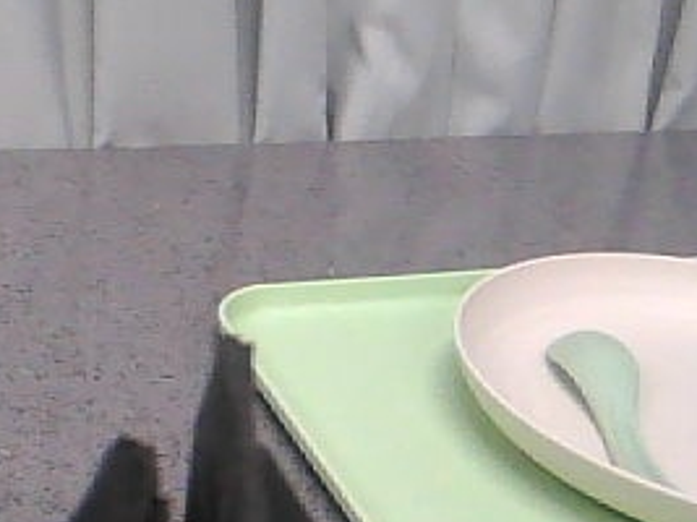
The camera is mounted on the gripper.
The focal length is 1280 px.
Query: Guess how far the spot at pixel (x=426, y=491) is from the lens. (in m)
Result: Roughly 0.48m.
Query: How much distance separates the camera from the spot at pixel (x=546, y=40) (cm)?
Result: The depth is 92cm.
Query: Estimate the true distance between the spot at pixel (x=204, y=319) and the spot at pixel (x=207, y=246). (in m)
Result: Around 0.09m.
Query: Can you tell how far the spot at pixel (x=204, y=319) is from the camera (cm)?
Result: Somewhere near 59cm.
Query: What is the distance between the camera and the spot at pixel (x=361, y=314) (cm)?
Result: About 61cm.
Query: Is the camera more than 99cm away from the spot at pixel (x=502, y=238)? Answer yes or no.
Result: No
